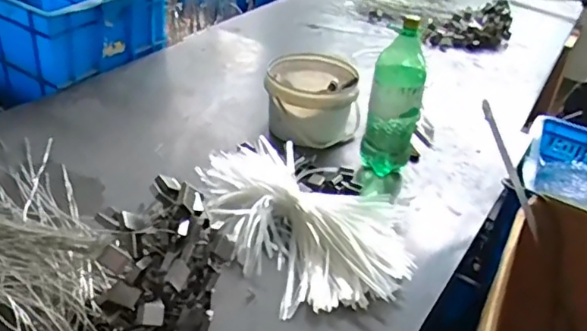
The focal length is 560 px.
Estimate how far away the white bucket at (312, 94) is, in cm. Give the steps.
Edges: (264, 88), (359, 88)
Real size ≈ 21.5 cm
Size in the image = 359 - 264 = 95 px
Depth = focal length × real size / size in the image = 560 × 21.5 / 95 = 126.7 cm
